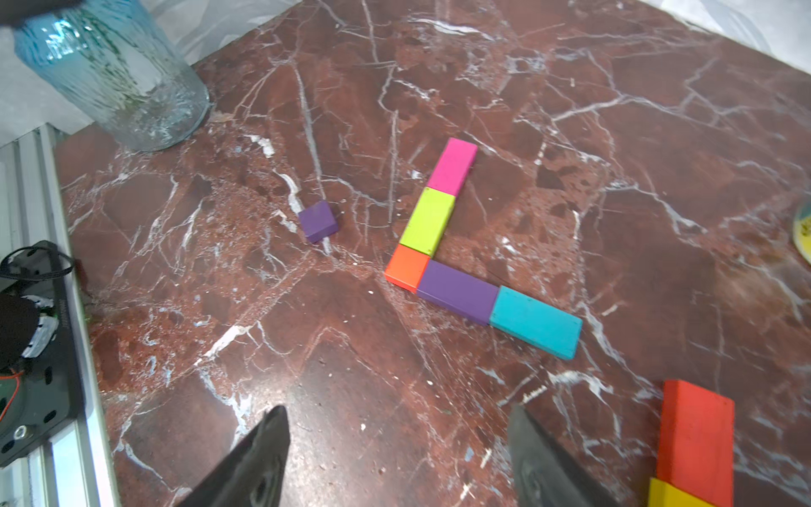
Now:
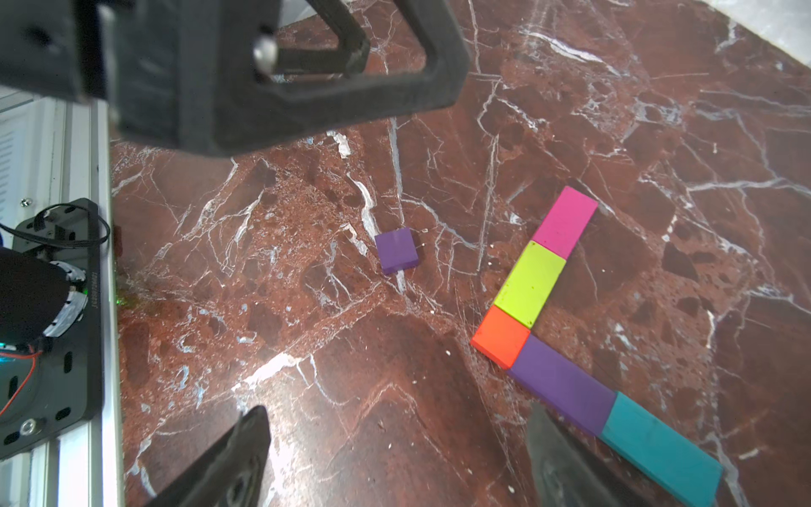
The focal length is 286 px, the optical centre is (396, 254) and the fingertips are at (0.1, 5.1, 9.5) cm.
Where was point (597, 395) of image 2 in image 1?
[485, 292]
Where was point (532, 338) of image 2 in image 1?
[433, 262]
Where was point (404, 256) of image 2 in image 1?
[324, 224]
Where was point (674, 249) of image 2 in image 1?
[545, 169]
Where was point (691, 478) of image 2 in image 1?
[559, 334]
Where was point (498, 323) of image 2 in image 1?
[404, 257]
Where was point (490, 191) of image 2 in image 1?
[394, 157]
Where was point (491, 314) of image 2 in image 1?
[398, 251]
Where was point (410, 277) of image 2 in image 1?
[334, 240]
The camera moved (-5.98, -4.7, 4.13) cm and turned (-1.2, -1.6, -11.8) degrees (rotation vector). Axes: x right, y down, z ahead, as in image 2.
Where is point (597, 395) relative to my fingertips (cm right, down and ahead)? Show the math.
Same point in image 1: (485, 292)
Lens distortion: small
With the camera's turn undone = (485, 292) rotated by (1.2, 1.6, 11.8) degrees = (484, 305)
Shift in x = 484 - 597 = -113 px
Pixels from centre = 484 - 396 = 88 px
Depth = (focal length × move right - pixels from centre × move ahead) / shift = (286 × (-5.98) - 88 × 4.13) / (-113) = (-1710.28 - 363.44) / (-113) = -2073.72 / (-113) = 18.4 cm
Right of the camera ≈ 13.0 cm
Down from the camera ≈ 8.4 cm
Offset = (right, down, depth) - fingertips = (13.0, 8.4, 18.4) - (0.1, 5.1, 9.5) = (12.9, 3.3, 8.9) cm
Between the fingers? no
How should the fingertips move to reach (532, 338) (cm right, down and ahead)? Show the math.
Same point in image 1: (433, 262)
Lens distortion: small
With the camera's turn undone = (433, 262) rotated by (1.2, 1.6, 11.8) degrees = (439, 264)
Shift in x = 439 - 532 = -93 px
Pixels from centre = 439 - 396 = 43 px
Depth = (focal length × move right - pixels from centre × move ahead) / shift = (286 × (-5.98) - 43 × 4.13) / (-93) = (-1710.28 - 177.59) / (-93) = -1887.87 / (-93) = 20.3 cm
Right of the camera ≈ 9.7 cm
Down from the camera ≈ 5.5 cm
Offset = (right, down, depth) - fingertips = (9.7, 5.5, 20.3) - (0.1, 5.1, 9.5) = (9.6, 0.4, 10.8) cm
Between the fingers? no
